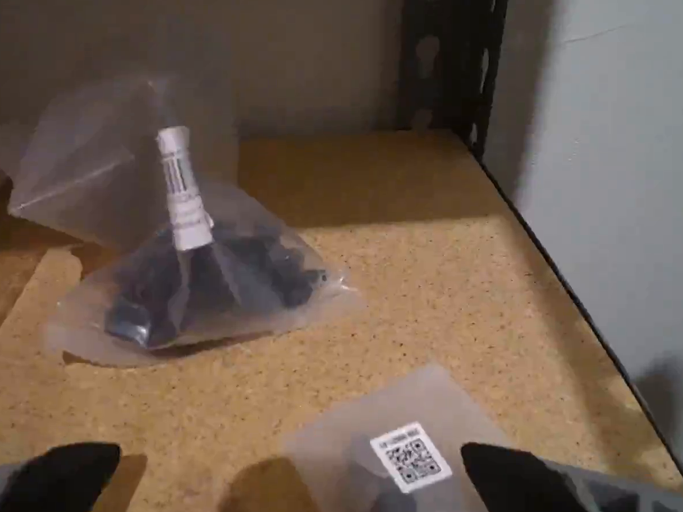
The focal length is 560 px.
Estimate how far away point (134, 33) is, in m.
0.270
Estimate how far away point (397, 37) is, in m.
0.277
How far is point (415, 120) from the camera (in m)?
0.297
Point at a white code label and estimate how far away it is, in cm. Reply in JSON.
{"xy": [410, 457], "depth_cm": 13.4}
